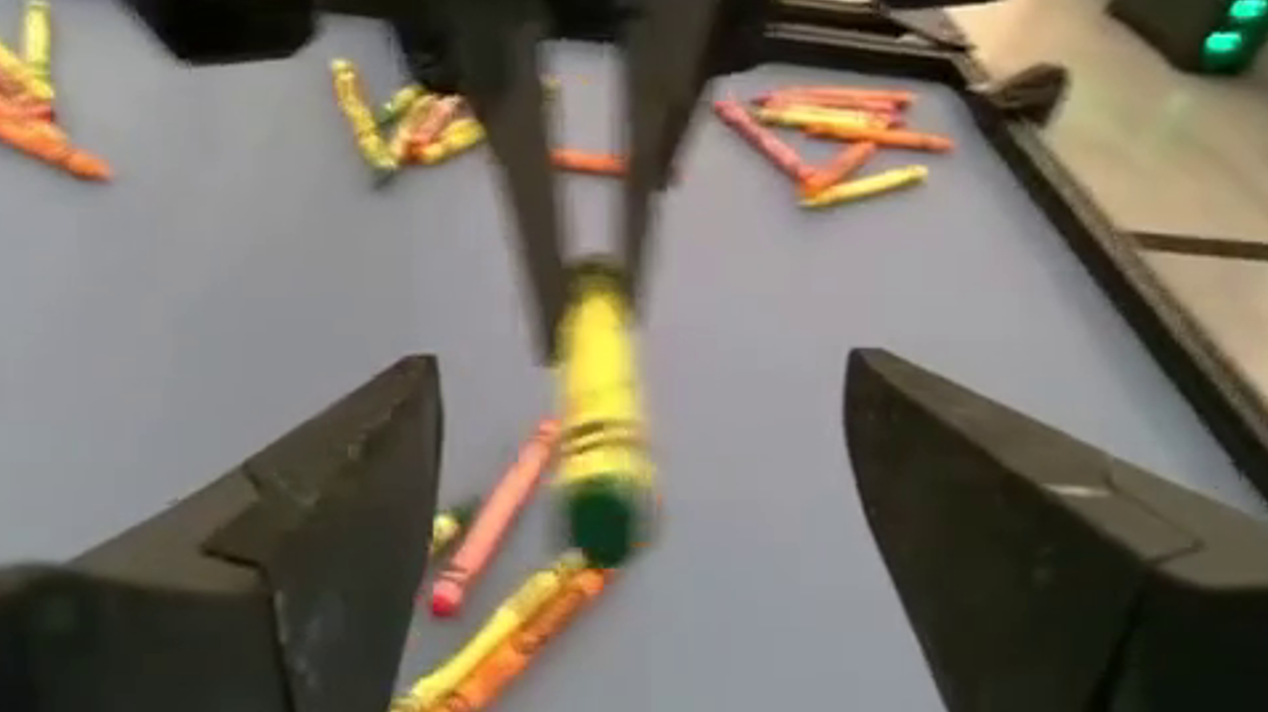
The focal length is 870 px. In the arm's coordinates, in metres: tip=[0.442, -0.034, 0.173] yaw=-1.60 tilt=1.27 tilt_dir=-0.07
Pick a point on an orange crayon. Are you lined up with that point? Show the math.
Orange crayon: at (33, 136)
Spot straight below the gripper: below the image
Error right in the image ~ -0.229 m
Error up in the image ~ 0.263 m
Image right, in the arm's axes = (cos(yaw), sin(yaw)) = (cos(-1.60), sin(-1.60)) = (-0.029, -1.000)
Image up, in the arm's axes = (-sin(yaw), cos(yaw)) = (1.000, -0.029)
Move = error right * image right + error up * image up = -0.229 * (-0.029, -1.000) + 0.263 * (1.000, -0.029) = (0.270, 0.221) m
Goal = tip + move = (0.442, -0.034) + (0.270, 0.221) = (0.712, 0.187) m
Distance to move = sqrt(0.270**2 + 0.221**2) = 0.349 m
Lined up (within 0.02 m)? 0.349 >= 0.02, so no
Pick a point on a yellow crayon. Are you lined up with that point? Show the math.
Yellow crayon: at (894, 179)
Spot straight below the gripper: below the image
Error right in the image ~ 0.195 m
Error up in the image ~ 0.328 m
Image right, in the arm's axes = (cos(yaw), sin(yaw)) = (cos(-1.60), sin(-1.60)) = (-0.029, -1.000)
Image up, in the arm's axes = (-sin(yaw), cos(yaw)) = (1.000, -0.029)
Move = error right * image right + error up * image up = 0.195 * (-0.029, -1.000) + 0.328 * (1.000, -0.029) = (0.322, -0.205) m
Goal = tip + move = (0.442, -0.034) + (0.322, -0.205) = (0.764, -0.239) m
Distance to move = sqrt(0.322**2 + (-0.205)**2) = 0.382 m
Lined up (within 0.02 m)? 0.382 >= 0.02, so no
